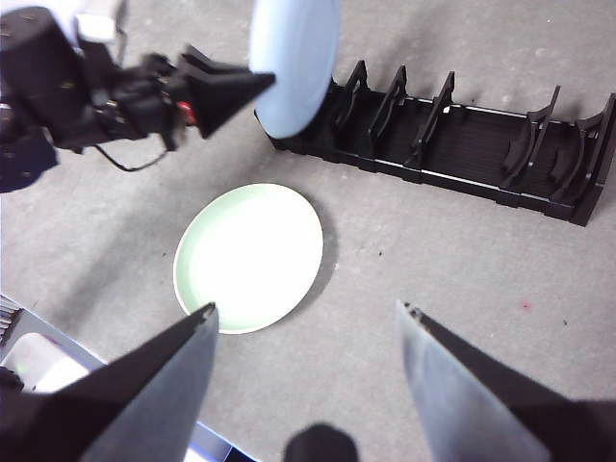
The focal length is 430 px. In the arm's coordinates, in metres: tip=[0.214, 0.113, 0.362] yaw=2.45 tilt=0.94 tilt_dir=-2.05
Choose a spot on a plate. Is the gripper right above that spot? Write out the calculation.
Plate: pixel (248, 254)
Going straight down, the gripper lands at: (412, 443)
Gap right in the picture: about -0.184 m
Gap up in the picture: about 0.220 m
Picture right, in the arm's axes = (cos(yaw), sin(yaw)) = (cos(2.45), sin(2.45)) = (-0.770, 0.638)
Picture up, in the arm's axes = (-sin(yaw), cos(yaw)) = (-0.638, -0.770)
Move = gap right * picture right + gap up * picture up = -0.184 * (-0.770, 0.638) + 0.220 * (-0.638, -0.770) = (0.001, -0.287) m
Goal = tip + move = (0.214, 0.113) + (0.001, -0.287) = (0.215, -0.174) m
Distance to move = sqrt(0.001^2 + (-0.287)^2) = 0.287 m
Lined up (within 0.02 m)? 0.287 >= 0.02, so no
